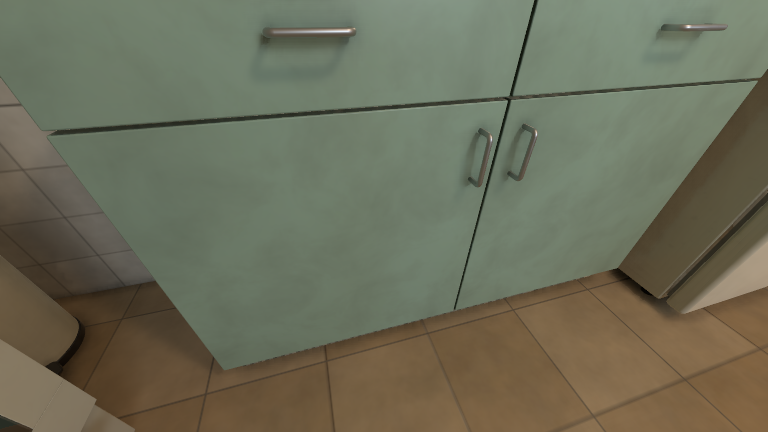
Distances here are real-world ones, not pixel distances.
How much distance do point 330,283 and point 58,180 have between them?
794 mm

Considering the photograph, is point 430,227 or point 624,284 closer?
point 430,227

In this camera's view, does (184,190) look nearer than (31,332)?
Yes

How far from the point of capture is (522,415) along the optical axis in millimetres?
647

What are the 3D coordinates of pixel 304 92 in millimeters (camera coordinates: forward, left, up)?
(344, 101, 157)

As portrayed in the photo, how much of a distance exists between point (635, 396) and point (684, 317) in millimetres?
388

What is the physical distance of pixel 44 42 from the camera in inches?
10.20

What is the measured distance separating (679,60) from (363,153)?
58.0 cm

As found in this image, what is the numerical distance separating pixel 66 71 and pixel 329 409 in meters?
0.747

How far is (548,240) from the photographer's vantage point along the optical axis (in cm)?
69.1

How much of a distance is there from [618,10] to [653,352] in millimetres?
887

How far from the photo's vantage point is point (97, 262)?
0.871 m

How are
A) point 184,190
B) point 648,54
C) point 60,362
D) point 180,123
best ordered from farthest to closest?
point 60,362 → point 648,54 → point 184,190 → point 180,123

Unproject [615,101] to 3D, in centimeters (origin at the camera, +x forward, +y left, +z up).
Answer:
(48.9, -41.7, 20.6)

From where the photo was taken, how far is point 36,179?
698 millimetres

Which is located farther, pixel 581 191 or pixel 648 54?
pixel 581 191

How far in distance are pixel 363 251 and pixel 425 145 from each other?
9.24 inches

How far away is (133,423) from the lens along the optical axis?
632 mm

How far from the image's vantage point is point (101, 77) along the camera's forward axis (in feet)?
0.933

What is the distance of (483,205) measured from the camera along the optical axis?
55.3 centimetres

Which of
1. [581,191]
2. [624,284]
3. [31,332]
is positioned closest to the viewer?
[581,191]

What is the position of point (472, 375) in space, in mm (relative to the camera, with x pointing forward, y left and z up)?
(718, -234, -422)

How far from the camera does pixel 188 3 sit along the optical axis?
270mm
